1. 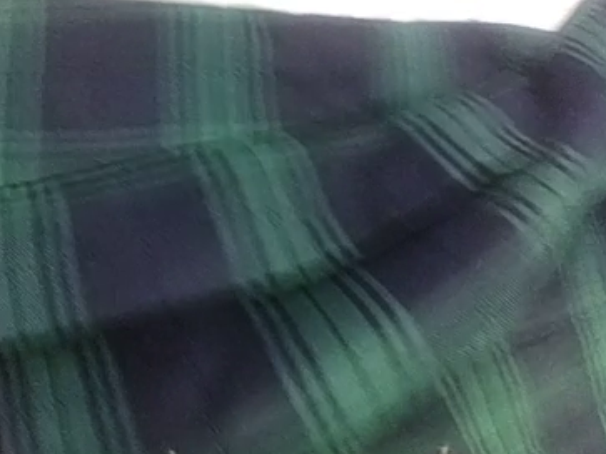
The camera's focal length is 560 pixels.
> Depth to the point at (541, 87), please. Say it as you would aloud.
two hundred thirteen millimetres
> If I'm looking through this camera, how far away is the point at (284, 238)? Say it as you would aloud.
one hundred seventy-three millimetres
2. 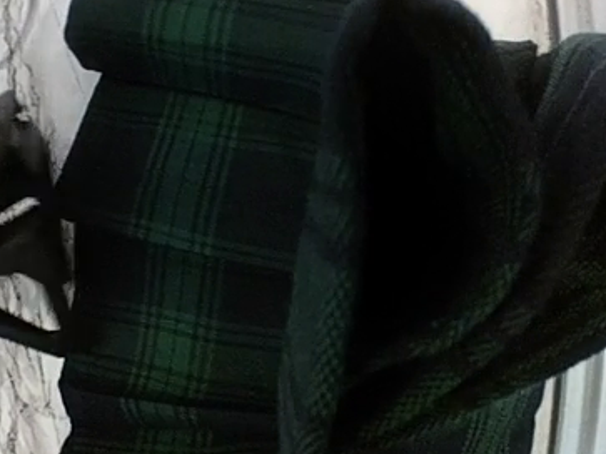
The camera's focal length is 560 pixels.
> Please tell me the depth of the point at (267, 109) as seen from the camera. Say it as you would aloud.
two hundred thirty-nine millimetres
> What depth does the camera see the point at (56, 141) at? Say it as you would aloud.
three hundred six millimetres
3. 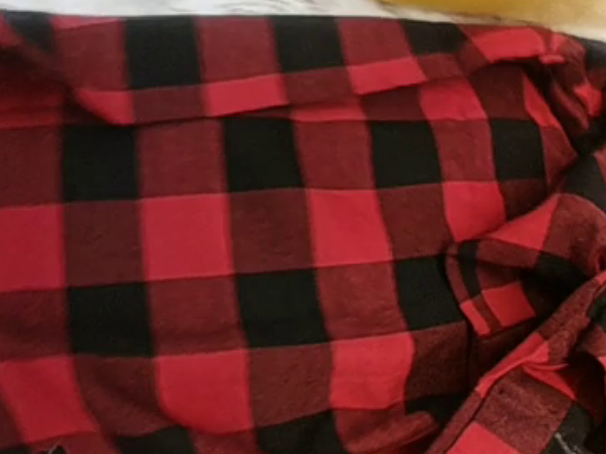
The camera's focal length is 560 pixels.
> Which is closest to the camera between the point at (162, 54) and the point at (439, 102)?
the point at (162, 54)
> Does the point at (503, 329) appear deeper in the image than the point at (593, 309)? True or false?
true
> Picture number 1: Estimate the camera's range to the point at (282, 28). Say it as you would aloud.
two hundred two millimetres
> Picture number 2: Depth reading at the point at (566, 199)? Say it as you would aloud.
one hundred five millimetres
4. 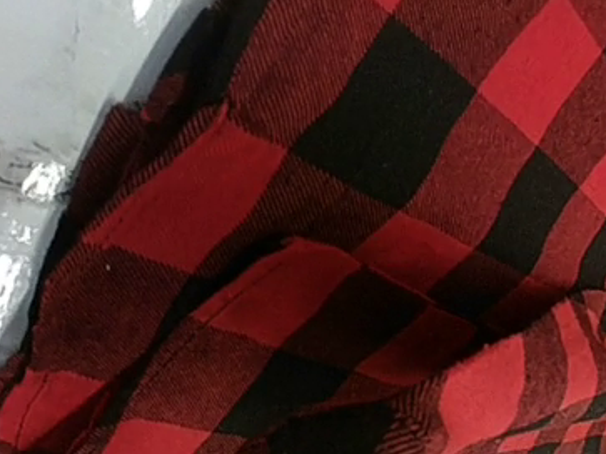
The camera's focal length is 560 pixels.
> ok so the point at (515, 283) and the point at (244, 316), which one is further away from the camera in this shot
the point at (515, 283)
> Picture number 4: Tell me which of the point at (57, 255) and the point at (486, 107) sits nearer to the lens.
the point at (57, 255)
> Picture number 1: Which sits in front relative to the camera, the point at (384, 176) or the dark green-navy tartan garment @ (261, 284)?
the dark green-navy tartan garment @ (261, 284)
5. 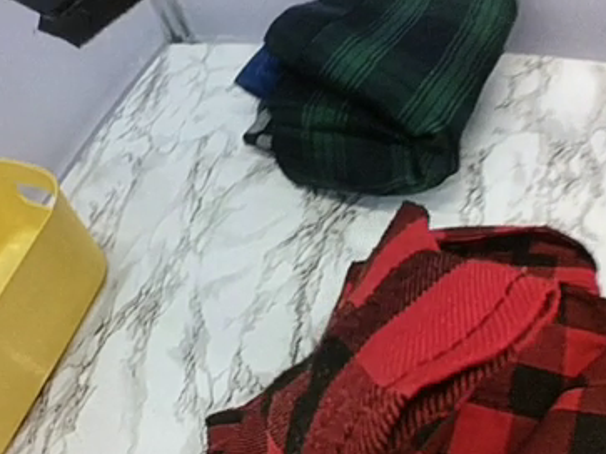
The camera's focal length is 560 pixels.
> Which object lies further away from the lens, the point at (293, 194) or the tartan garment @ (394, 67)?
the point at (293, 194)
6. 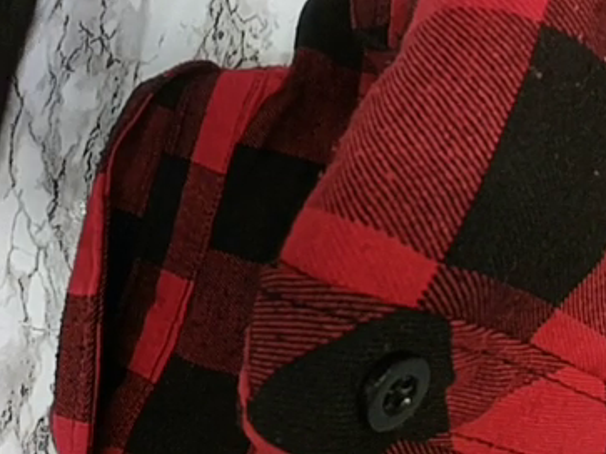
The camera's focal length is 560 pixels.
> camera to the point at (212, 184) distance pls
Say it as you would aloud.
one hundred eighty-four millimetres
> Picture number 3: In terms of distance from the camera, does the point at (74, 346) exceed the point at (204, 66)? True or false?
false
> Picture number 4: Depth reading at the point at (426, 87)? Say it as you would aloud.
one hundred thirty-four millimetres
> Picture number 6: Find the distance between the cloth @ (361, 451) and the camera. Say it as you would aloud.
seventy-eight millimetres
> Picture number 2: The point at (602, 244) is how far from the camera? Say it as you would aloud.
one hundred fifteen millimetres
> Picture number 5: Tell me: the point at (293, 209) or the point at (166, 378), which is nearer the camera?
the point at (166, 378)
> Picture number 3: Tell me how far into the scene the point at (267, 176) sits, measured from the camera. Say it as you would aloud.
two hundred seventy-nine millimetres
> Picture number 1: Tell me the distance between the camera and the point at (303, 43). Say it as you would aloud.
two hundred four millimetres
